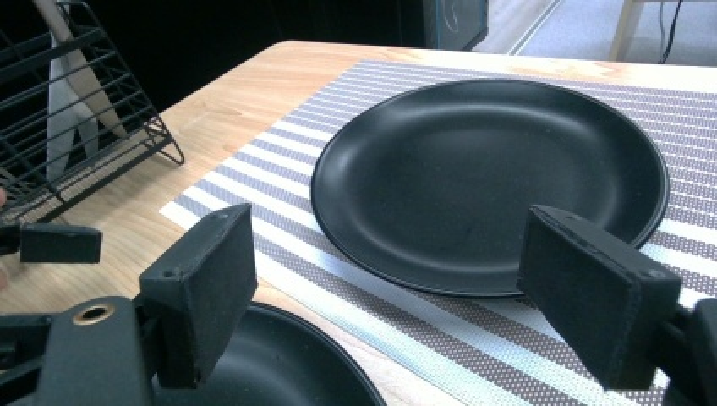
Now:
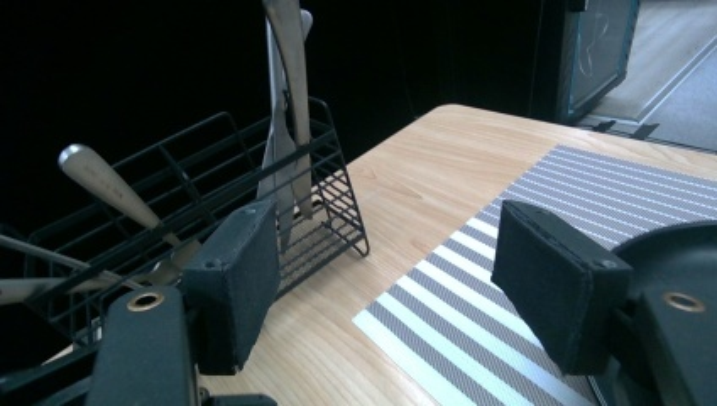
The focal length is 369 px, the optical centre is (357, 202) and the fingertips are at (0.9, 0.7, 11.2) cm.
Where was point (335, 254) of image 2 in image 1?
[140, 159]
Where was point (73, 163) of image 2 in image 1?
out of view
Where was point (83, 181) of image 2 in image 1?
out of view
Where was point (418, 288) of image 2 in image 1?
[222, 178]
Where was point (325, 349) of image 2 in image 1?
[132, 237]
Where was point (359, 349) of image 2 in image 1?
[161, 230]
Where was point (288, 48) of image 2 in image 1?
out of view
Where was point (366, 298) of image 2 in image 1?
[175, 194]
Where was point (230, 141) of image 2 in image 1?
[7, 54]
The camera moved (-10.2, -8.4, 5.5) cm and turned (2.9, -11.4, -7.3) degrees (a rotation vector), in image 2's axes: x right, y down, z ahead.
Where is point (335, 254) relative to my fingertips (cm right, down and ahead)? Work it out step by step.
Same point in image 1: (140, 159)
Lens distortion: small
With the camera's turn undone = (140, 159) rotated by (-2.9, 11.4, 7.3) degrees = (235, 160)
Disparity in x = 235 - 335 = -100 px
Pixels from centre = 235 - 357 = -122 px
Depth = (focal length * move right - pixels from centre * move ahead) / disparity = (369 * (-10.2) - (-122) * 5.5) / (-100) = (-3763.8 - (-671)) / (-100) = -3092.8 / (-100) = 30.9 cm
Right of the camera = (x - centre x) * depth / focal length = (335 - 357) * 30.9 / 369 = -1.8 cm
Down from the camera = (y - centre y) * depth / focal length = (254 - 202) * 30.9 / 369 = 4.4 cm
Offset = (right, down, depth) - fingertips = (-1.8, 4.4, 30.9) - (0.9, 0.7, 11.2) = (-2.7, 3.7, 19.7) cm
Between the fingers? no
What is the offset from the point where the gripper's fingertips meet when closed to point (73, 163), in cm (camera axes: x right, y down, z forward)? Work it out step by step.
Same point in image 1: out of view, so can't triangulate
Depth by eye: about 14.1 cm
Right of the camera = (x - centre x) * depth / focal length = (73 - 357) * 14.1 / 369 = -10.9 cm
Down from the camera = (y - centre y) * depth / focal length = (163 - 202) * 14.1 / 369 = -1.5 cm
Offset = (right, down, depth) - fingertips = (-10.9, -1.5, 14.1) - (0.9, 0.7, 11.2) = (-11.8, -2.2, 2.9) cm
Between the fingers? no
